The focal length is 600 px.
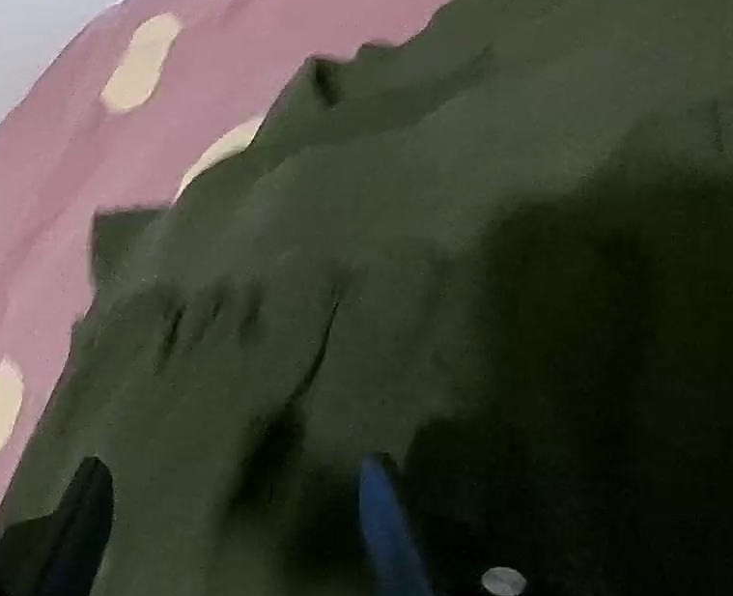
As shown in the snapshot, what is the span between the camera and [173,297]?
244 millimetres

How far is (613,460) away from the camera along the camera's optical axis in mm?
129

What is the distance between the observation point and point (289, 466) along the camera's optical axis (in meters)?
0.18

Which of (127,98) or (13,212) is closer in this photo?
(127,98)

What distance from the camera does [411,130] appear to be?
0.22 meters

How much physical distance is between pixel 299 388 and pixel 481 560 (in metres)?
0.12

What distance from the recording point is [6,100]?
989 mm

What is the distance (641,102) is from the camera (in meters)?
0.16

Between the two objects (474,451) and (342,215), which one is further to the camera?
(342,215)

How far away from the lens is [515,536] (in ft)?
0.44

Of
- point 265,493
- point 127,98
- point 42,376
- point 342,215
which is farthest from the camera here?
point 127,98

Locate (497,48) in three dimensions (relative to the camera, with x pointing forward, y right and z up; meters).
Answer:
(0.209, 0.052, 0.091)

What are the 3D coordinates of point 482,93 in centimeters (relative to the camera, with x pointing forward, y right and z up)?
(20.6, 4.4, 7.2)

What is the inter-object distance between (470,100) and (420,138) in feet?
0.08

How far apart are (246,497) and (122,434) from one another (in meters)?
0.07

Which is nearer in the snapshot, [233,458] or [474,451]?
[474,451]

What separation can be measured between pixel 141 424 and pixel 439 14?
20.7 centimetres

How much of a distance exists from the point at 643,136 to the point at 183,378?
0.593 ft

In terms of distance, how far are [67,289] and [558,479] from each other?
1.277 ft

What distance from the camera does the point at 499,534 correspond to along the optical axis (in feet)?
0.45

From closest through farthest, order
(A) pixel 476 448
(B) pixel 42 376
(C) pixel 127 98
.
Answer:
(A) pixel 476 448
(B) pixel 42 376
(C) pixel 127 98

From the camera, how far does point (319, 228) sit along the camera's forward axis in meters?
0.22

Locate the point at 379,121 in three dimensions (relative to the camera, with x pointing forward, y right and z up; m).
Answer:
(0.239, 0.007, 0.071)
